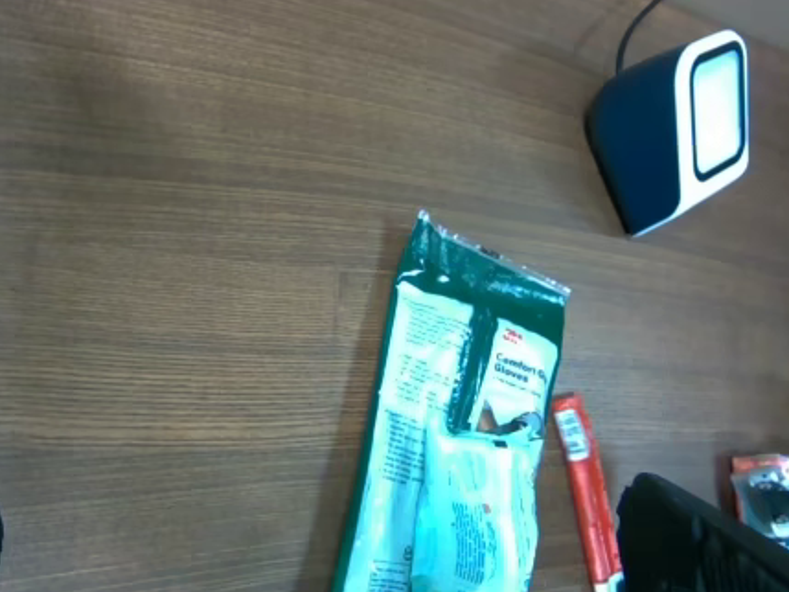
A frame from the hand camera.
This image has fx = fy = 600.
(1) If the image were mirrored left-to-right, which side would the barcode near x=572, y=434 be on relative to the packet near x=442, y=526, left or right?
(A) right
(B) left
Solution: B
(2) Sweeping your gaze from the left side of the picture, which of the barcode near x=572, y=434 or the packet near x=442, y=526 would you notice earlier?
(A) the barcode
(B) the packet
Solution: B
